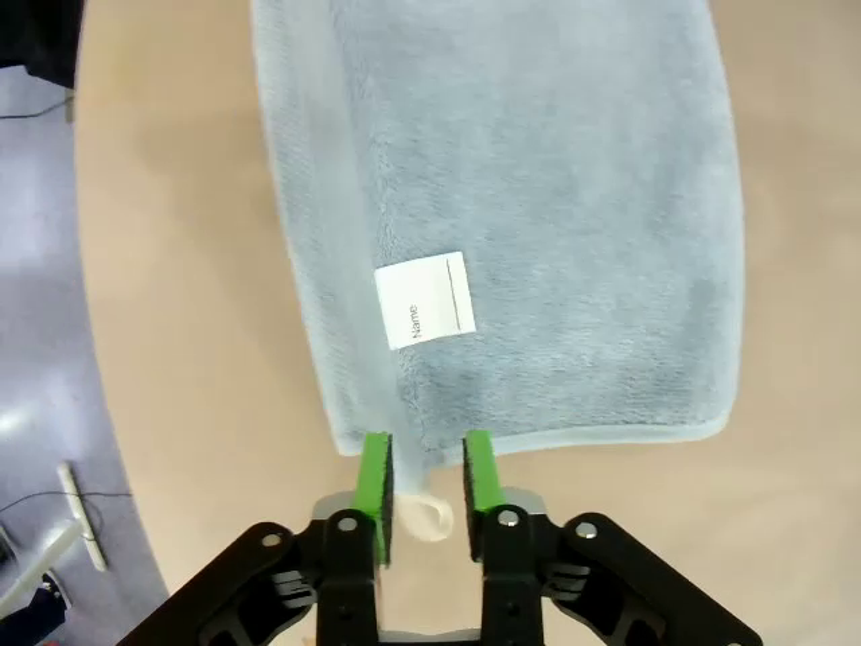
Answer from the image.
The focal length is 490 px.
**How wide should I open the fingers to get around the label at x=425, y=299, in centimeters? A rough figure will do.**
~4 cm

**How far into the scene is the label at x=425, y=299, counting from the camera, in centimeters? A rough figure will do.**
~19 cm

